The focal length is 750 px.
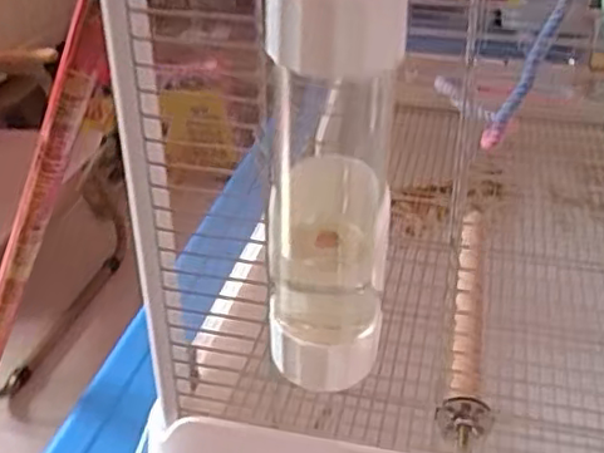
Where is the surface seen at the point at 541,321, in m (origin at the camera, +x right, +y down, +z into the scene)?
(0.197, 0.077, 0.619)

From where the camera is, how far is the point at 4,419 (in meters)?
1.258

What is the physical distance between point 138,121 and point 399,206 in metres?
0.527

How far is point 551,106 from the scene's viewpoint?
37.33 inches

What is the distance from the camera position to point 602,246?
772 mm

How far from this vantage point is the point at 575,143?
947 mm

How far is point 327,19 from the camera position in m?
0.231

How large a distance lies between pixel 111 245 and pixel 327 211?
4.726 ft

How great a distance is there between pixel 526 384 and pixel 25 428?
3.031 feet

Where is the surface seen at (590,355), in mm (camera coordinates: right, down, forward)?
(228, 100, 594)

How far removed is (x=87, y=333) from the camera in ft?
4.799

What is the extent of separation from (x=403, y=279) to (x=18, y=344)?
966 millimetres

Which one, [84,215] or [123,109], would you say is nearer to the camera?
[123,109]

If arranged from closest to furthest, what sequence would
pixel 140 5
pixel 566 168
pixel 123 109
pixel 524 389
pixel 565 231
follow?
1. pixel 140 5
2. pixel 123 109
3. pixel 524 389
4. pixel 565 231
5. pixel 566 168

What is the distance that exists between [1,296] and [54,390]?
80.8 cm

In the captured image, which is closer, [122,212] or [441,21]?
[441,21]

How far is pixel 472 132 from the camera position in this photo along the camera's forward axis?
938 mm

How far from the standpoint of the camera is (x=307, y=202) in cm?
33.2

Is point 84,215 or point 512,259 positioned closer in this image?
point 512,259

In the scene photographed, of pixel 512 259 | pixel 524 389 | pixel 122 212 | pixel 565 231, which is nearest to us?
pixel 524 389

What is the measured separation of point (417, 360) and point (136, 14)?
0.406 m

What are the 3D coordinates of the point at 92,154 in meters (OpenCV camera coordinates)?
(-0.408, -0.143, 1.476)

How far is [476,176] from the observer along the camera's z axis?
0.899m
